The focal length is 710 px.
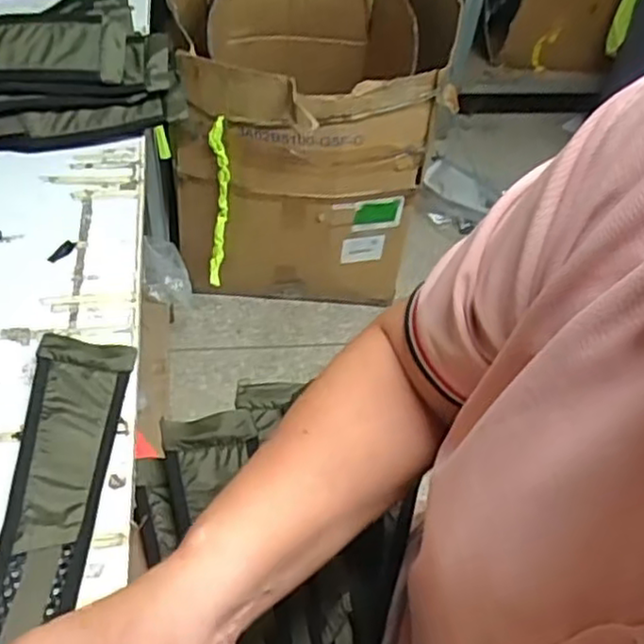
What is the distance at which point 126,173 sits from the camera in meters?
0.728

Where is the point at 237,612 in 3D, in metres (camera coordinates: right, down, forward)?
(-0.040, 0.135, 0.327)

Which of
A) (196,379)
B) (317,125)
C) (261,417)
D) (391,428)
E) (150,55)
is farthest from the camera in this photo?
(196,379)

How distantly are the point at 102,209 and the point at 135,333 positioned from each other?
0.530 ft

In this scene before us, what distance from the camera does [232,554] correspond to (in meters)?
0.325

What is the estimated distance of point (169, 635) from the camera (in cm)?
29.7

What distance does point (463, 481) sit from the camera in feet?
1.040

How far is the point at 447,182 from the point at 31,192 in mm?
1293

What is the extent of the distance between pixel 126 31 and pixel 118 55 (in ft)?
0.135

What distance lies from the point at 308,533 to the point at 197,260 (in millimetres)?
1172

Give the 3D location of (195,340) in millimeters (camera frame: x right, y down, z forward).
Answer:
(-275, 41, 1529)

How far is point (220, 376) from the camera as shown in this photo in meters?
1.469

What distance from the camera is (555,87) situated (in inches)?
79.15

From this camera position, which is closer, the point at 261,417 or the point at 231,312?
the point at 261,417

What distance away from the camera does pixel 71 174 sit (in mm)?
718

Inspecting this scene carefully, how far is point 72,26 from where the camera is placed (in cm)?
72.3

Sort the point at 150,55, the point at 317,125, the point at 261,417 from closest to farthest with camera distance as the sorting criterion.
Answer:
the point at 261,417 → the point at 150,55 → the point at 317,125

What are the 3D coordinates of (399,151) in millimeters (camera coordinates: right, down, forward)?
(141, -314, 1324)

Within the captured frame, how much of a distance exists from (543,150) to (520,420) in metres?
1.966

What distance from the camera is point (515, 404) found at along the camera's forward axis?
0.292 metres

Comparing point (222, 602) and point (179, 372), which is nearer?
point (222, 602)

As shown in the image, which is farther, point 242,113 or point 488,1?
point 488,1

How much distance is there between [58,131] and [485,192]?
1.191 meters
